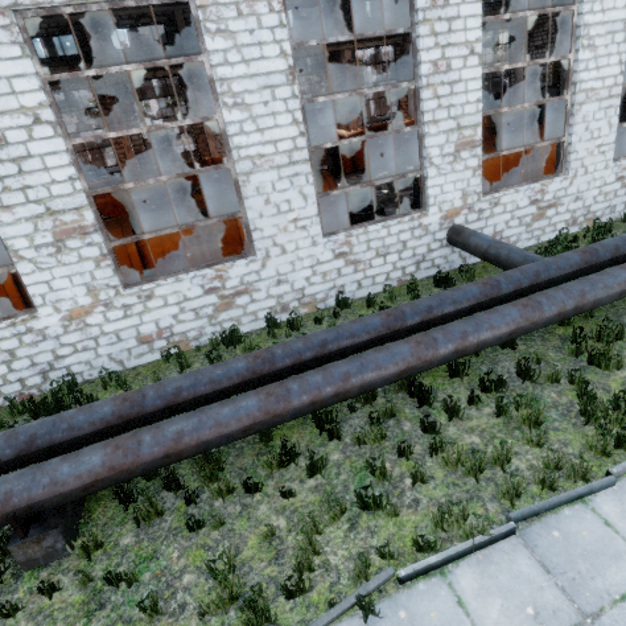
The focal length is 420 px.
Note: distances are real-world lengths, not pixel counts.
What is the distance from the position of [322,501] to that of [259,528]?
886 mm

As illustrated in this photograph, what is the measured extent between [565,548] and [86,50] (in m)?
27.4

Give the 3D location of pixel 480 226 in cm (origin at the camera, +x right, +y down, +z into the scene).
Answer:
(456, -239, 1110)

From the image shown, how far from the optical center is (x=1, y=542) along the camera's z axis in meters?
6.06

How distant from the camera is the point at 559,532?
4985mm

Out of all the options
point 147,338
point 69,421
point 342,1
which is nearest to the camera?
point 69,421

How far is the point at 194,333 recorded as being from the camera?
32.9 feet

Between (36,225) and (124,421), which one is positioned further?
(36,225)

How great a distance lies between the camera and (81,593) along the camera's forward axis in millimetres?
5541

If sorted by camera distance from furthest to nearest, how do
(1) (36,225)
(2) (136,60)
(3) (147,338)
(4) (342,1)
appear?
(4) (342,1), (2) (136,60), (3) (147,338), (1) (36,225)

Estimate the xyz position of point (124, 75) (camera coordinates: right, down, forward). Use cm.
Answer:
(-974, -1241, 2156)

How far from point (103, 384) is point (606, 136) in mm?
14265

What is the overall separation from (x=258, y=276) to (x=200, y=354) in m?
2.20

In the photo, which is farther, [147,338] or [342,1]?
[342,1]

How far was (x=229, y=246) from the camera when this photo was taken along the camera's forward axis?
12277mm

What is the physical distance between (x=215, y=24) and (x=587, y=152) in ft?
33.4

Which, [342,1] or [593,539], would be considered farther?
[342,1]

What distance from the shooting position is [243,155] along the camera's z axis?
28.3ft

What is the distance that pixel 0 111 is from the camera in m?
7.24

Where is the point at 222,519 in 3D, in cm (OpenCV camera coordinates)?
(-117, 269, 589)

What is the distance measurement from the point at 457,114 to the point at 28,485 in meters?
10.5

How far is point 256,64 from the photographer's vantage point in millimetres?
7979

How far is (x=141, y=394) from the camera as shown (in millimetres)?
6671
